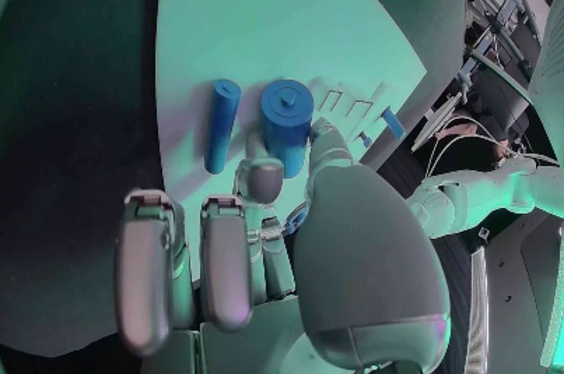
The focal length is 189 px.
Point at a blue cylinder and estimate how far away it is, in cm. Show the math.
Pixel: (221, 125)
Edge pixels: (214, 174), (228, 80)
Span in pixels = √((228 − 214)² + (174 − 80)²) = 95 px
Actual span ≈ 5.0 cm
Depth = focal length × actual span / span in pixels = 189 × 5.0 / 95 = 9.9 cm
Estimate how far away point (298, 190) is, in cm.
29.7
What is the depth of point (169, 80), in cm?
7.0
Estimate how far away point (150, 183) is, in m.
0.105
